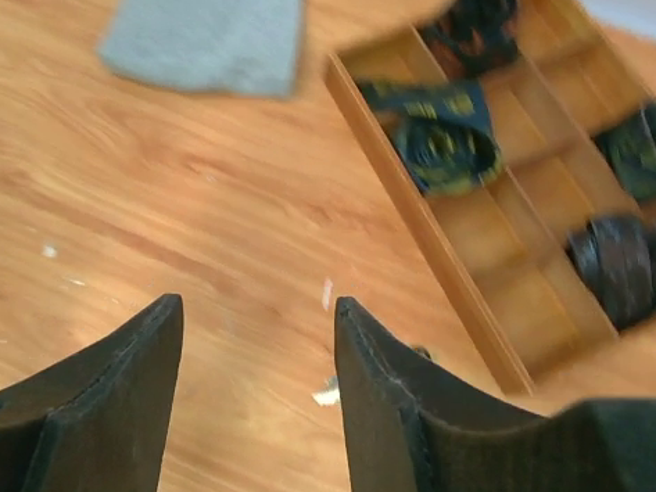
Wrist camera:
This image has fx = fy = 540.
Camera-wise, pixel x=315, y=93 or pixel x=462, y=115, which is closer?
pixel x=462, y=115

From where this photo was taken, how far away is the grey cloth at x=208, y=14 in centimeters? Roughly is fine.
54 cm

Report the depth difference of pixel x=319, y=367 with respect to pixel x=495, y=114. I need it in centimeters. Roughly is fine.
-8 cm

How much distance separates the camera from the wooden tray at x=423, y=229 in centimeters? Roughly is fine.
48 cm

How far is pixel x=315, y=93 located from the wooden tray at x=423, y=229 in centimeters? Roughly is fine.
18 cm

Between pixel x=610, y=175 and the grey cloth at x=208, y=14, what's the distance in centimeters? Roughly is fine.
41 cm

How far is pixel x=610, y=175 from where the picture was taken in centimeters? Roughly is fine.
49 cm

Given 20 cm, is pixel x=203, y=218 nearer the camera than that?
no

